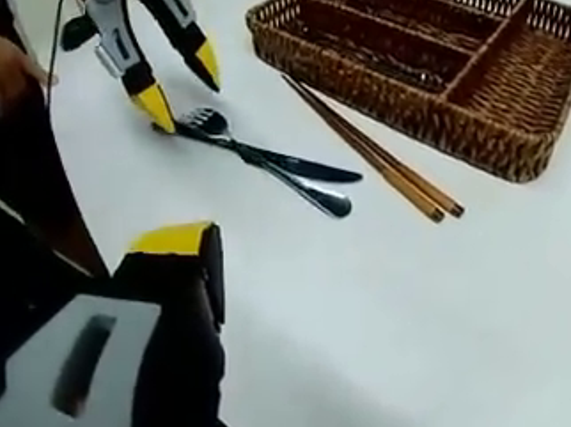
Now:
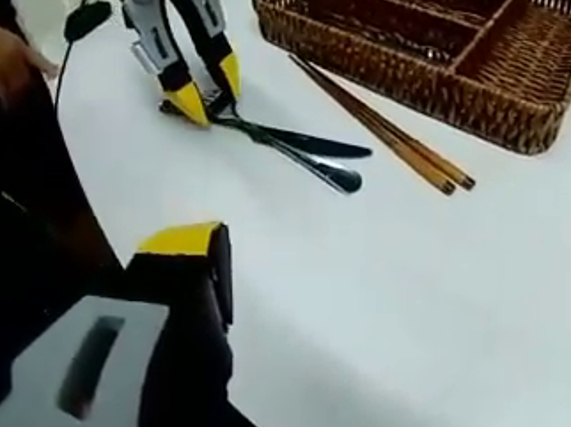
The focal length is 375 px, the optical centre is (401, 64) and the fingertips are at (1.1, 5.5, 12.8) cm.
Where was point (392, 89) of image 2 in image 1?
[384, 114]
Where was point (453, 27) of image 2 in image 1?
[446, 52]
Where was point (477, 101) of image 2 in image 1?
[469, 129]
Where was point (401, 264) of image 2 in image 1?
[389, 288]
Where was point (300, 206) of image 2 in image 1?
[289, 228]
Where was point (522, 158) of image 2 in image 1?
[512, 186]
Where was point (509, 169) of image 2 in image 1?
[499, 197]
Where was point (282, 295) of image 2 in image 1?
[275, 308]
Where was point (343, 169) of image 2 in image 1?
[333, 194]
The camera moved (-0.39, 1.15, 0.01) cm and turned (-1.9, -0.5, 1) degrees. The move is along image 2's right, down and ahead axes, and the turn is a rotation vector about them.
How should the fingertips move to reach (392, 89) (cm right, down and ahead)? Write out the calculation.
Same point in image 1: (384, 114)
Lens distortion: small
Without the rotation = (384, 114) rotated by (1.9, 0.5, -1) degrees = (388, 102)
Parallax in y = 102 − 89 = 13 px
Pixels from centre = 102 − 64 = 38 px
Depth = (focal length × move down − pixels from centre × move ahead) ÷ parallax = (375 × 1.15 − 38 × 0.01) ÷ 13 = (431.25 − 0.38) ÷ 13 = 430.87 ÷ 13 = 33.1 cm
Right of the camera = (x − centre x) × depth ÷ focal length = (392 − 401) × 33.1 ÷ 375 = -0.8 cm
Down from the camera = (y − centre y) × depth ÷ focal length = (89 − 64) × 33.1 ÷ 375 = 2.2 cm
From the fingertips = (right, down, depth) − fingertips = (-0.8, 2.2, 33.1) − (1.1, 5.5, 12.8) = (-1.9, -3.3, 20.3) cm
Would closing now pinch that exact spot? no
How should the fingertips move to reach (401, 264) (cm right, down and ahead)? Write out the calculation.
Same point in image 1: (389, 288)
Lens distortion: too large to triangulate
Depth by eye ≈ 22.2 cm
Right of the camera ≈ 0.0 cm
Down from the camera ≈ 13.2 cm
From the fingertips = (right, down, depth) − fingertips = (0.0, 13.2, 22.2) − (1.1, 5.5, 12.8) = (-1.1, 7.7, 9.4) cm
Would closing now pinch that exact spot? no
